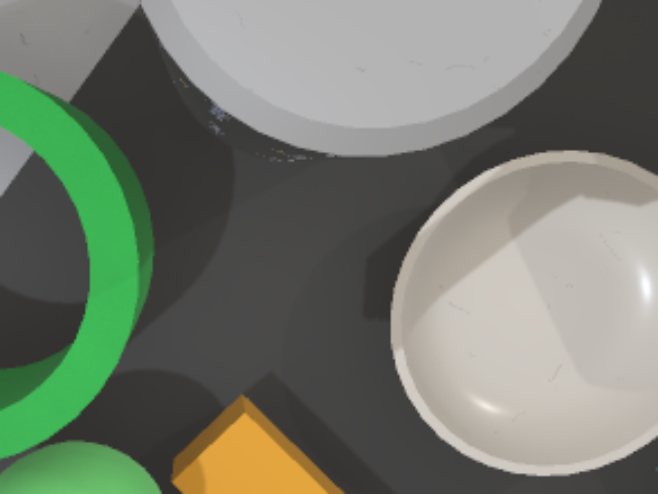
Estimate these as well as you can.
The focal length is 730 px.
> Which would the camera see as farther away: pixel (12, 409) or pixel (32, 225)? Answer in a sentence.
As for pixel (12, 409) and pixel (32, 225), the farther away is pixel (32, 225).
> 0.42 metres — is the bowl at (558, 313) closer than that to the camera?
Yep.
> If I'm looking through this camera, how far away is pixel (465, 349)? Answer in a sentence.
Judging by eye, pixel (465, 349) is 0.230 metres from the camera.
> Checking: how far is pixel (156, 88) from my camera right now? Answer in a sentence.
Seen from the camera, pixel (156, 88) lies at a depth of 0.210 metres.
> Give me the depth of pixel (156, 416). Answer in a sentence.
Pixel (156, 416) appears at a camera distance of 0.220 metres.
> Work out how far the bowl at (558, 313) is from pixel (515, 317). Tell me briefly.
Straight-line distance, the bowl at (558, 313) to pixel (515, 317): 0.013 metres.
